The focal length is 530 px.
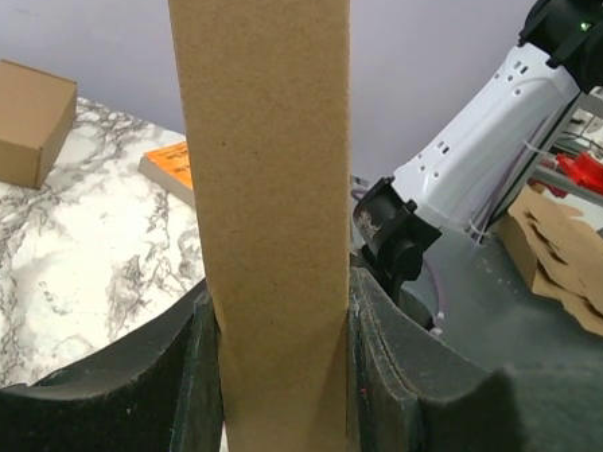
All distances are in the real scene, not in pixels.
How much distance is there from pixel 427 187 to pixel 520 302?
1.204 feet

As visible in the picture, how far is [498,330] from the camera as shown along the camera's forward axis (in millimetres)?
706

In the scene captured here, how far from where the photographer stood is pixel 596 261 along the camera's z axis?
3.398 feet

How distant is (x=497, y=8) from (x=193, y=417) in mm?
781

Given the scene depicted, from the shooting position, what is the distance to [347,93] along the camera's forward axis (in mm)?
94

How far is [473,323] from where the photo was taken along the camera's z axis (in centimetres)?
69.3

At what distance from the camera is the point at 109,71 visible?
2.579 feet

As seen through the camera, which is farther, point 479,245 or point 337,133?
point 479,245

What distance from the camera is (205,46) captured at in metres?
0.089

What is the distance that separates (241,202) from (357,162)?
78.1cm

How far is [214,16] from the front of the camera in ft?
0.284

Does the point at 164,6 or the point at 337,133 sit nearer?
the point at 337,133

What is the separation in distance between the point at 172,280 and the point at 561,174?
1230mm

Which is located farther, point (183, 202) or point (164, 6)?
point (164, 6)

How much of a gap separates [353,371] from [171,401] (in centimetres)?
4.4

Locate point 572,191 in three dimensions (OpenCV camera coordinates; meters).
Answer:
(0.737, -0.093, 1.405)

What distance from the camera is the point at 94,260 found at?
521mm

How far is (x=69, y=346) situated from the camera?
1.426ft

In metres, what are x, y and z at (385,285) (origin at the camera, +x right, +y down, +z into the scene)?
(0.091, 0.065, 0.571)

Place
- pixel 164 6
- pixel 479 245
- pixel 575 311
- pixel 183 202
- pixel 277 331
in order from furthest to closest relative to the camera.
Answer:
1. pixel 479 245
2. pixel 575 311
3. pixel 164 6
4. pixel 183 202
5. pixel 277 331

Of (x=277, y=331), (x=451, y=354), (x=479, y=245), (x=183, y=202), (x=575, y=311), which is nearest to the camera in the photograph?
(x=451, y=354)

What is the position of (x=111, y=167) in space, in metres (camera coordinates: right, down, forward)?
(-0.235, -0.072, 0.654)

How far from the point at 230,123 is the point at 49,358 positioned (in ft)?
1.289
